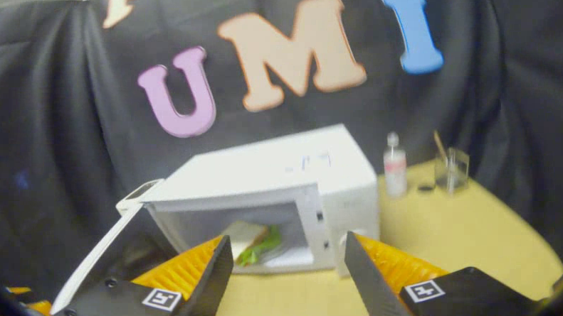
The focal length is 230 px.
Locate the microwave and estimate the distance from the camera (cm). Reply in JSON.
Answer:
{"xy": [282, 195], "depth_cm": 33.8}

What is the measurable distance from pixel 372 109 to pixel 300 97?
0.227 meters

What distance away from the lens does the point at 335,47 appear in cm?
57.1

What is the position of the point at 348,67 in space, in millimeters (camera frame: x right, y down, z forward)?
(196, -296, 594)

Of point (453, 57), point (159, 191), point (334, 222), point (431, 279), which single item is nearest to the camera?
point (431, 279)

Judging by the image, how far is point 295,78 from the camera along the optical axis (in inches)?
24.59

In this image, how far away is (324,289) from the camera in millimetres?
377

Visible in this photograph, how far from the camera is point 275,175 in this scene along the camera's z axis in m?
0.384

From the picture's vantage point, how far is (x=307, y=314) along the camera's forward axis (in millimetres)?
324

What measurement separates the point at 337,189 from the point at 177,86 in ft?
1.951

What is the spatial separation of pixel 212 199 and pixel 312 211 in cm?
16.2

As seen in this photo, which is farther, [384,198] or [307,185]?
[384,198]

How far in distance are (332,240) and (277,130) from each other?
0.452 m

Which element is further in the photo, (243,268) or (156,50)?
(156,50)

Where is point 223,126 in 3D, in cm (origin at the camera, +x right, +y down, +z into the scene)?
(-18.5, -11.1, 69.7)

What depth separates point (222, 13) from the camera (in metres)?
0.536

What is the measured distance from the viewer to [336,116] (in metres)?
0.660

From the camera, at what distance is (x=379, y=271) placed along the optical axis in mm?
93
